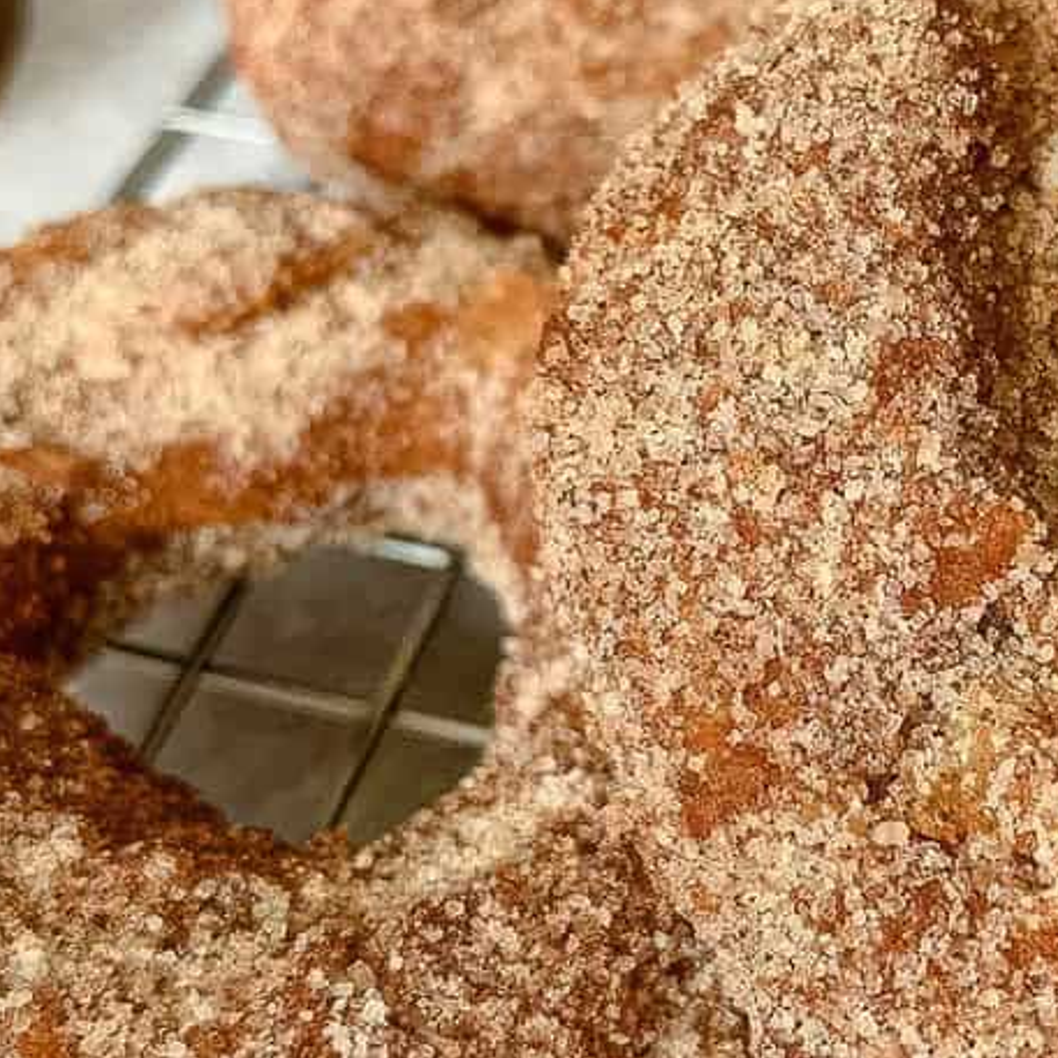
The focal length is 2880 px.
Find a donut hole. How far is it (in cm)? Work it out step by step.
Location: (311, 686)
Edge pixels: (89, 707), (501, 663)
Size in the image = sqrt((501 - 89)^2 + (707 - 663)^2) = 414 px
True size: about 3.0 cm
Depth = focal length * true size / size in the image = 2880 * 3.0 / 414 = 20.9 cm
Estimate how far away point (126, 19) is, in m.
0.263
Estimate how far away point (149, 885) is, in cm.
16.8
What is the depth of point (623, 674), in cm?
16.0
